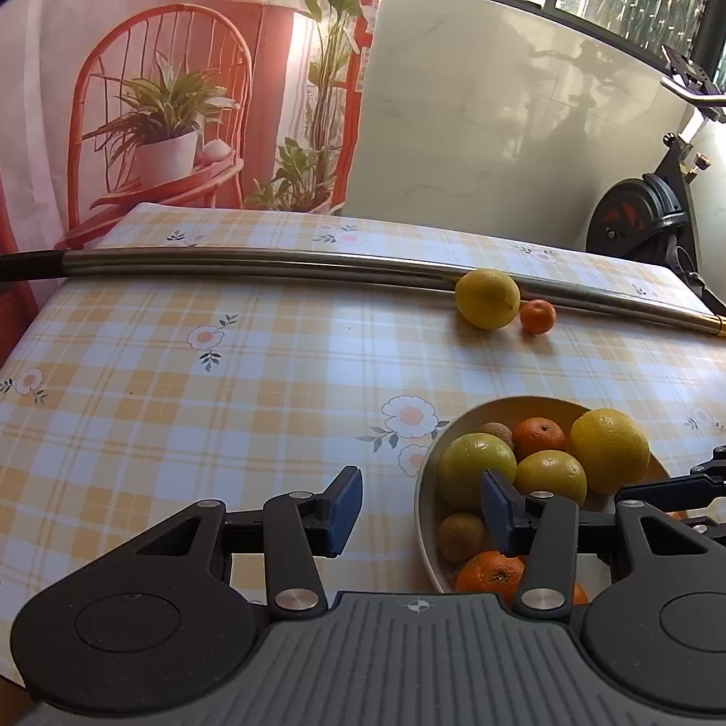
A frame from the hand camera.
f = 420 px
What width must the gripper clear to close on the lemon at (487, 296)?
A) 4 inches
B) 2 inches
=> B
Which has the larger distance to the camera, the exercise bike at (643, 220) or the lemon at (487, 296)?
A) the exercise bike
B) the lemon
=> A
